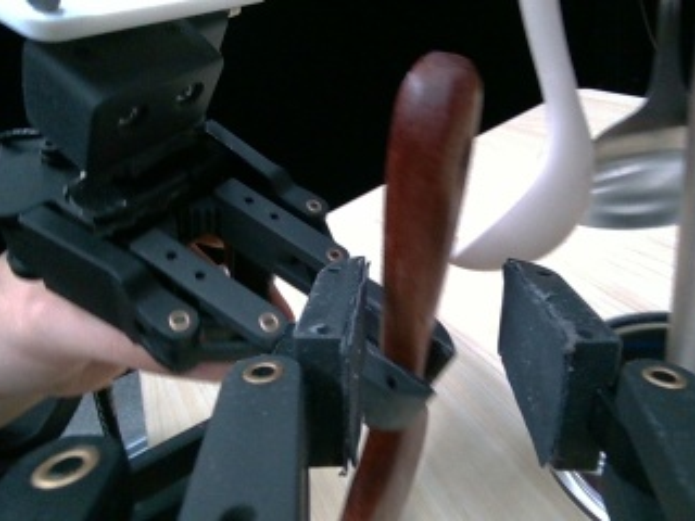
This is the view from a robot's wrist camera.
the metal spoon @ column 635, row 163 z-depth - 236 mm
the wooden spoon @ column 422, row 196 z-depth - 87 mm
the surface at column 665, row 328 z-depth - 262 mm
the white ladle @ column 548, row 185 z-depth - 187 mm
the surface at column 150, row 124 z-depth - 151 mm
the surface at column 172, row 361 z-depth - 134 mm
